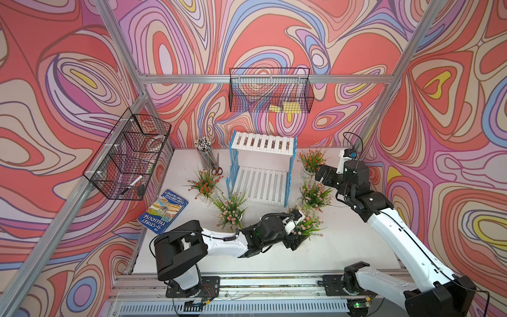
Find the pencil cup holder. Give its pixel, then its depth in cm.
(203, 144), 98.6 cm
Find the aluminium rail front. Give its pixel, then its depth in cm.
(304, 294), 74.0 cm
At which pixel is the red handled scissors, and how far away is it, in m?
(218, 170), 1.114 m
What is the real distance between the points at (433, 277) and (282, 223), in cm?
36.6
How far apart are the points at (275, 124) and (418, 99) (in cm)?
65.4
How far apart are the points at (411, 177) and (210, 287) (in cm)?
93.8
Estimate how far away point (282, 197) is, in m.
0.984
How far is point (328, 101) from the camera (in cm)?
104.0
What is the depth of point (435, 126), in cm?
72.1
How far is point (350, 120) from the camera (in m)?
1.132
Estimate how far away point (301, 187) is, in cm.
88.1
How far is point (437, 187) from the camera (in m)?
0.712
